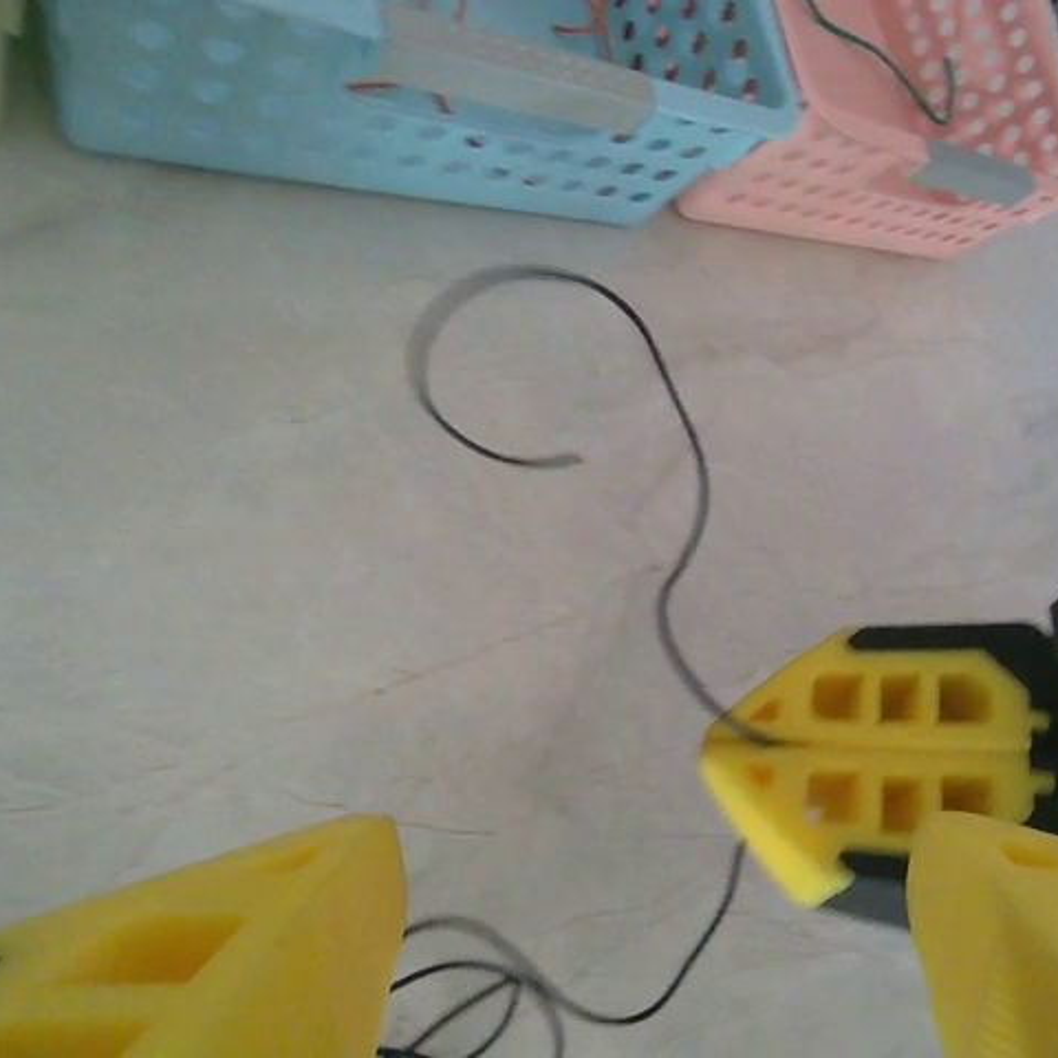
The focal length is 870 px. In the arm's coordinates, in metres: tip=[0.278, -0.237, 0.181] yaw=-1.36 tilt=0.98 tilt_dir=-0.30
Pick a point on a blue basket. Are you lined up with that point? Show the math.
Blue basket: pixel (188, 82)
Where the gripper would land if lowered vertically: (273, 861)
Error right in the picture ≈ -0.056 m
Error up in the picture ≈ 0.177 m
Picture right, in the arm's axes = (cos(yaw), sin(yaw)) = (cos(-1.36), sin(-1.36)) = (0.209, -0.978)
Picture up, in the arm's axes = (-sin(yaw), cos(yaw)) = (0.978, 0.209)
Move = error right * picture right + error up * picture up = -0.056 * (0.209, -0.978) + 0.177 * (0.978, 0.209) = (0.161, 0.092) m
Goal = tip + move = (0.278, -0.237) + (0.161, 0.092) = (0.439, -0.145) m
Distance to move = sqrt(0.161^2 + 0.092^2) = 0.185 m
Lined up (within 0.02 m)? 0.185 >= 0.02, so no
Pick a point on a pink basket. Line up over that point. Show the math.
Pink basket: pixel (860, 177)
Where the gripper would land if lowered vertically: (273, 861)
Error right in the picture ≈ 0.171 m
Error up in the picture ≈ 0.254 m
Picture right, in the arm's axes = (cos(yaw), sin(yaw)) = (cos(-1.36), sin(-1.36)) = (0.209, -0.978)
Picture up, in the arm's axes = (-sin(yaw), cos(yaw)) = (0.978, 0.209)
Move = error right * picture right + error up * picture up = 0.171 * (0.209, -0.978) + 0.254 * (0.978, 0.209) = (0.284, -0.114) m
Goal = tip + move = (0.278, -0.237) + (0.284, -0.114) = (0.562, -0.351) m
Distance to move = sqrt(0.284^2 + (-0.114)^2) = 0.306 m
Lined up already (within 0.02 m)? 0.306 >= 0.02, so no
